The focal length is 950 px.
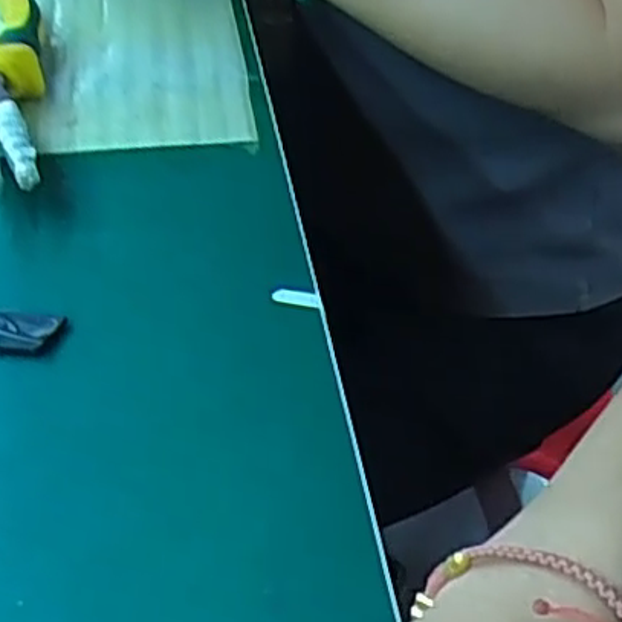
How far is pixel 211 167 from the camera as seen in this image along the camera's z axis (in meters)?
0.377

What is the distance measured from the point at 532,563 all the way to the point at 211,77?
0.937ft

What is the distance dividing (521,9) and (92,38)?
0.188 m

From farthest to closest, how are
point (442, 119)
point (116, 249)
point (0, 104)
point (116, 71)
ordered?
point (442, 119) > point (116, 71) > point (0, 104) > point (116, 249)

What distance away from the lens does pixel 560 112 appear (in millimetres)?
441

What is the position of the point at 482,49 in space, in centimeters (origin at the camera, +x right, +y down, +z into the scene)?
(7.7, -11.7, 43.4)

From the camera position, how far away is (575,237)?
54.1 cm

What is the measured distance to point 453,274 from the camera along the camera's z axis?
1.806 feet

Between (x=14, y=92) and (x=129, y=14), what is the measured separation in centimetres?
8.9

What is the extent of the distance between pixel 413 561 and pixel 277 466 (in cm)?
64.9

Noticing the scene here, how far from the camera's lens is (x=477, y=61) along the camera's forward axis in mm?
440

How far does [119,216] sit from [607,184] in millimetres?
287

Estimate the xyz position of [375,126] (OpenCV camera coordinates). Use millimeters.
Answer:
(37, -104, 550)

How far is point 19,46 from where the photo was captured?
0.394 metres

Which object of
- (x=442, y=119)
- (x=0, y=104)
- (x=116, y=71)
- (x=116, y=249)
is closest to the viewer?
(x=116, y=249)

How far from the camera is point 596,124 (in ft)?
1.439

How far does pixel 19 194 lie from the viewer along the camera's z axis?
343mm

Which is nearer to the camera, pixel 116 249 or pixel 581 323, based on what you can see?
pixel 116 249

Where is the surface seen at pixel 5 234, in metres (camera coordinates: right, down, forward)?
(-0.101, -0.025, 0.332)

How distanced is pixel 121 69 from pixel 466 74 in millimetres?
154

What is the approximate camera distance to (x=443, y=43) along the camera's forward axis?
443mm

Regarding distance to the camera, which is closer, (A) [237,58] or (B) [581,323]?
(A) [237,58]

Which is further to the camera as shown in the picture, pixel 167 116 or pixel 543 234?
pixel 543 234
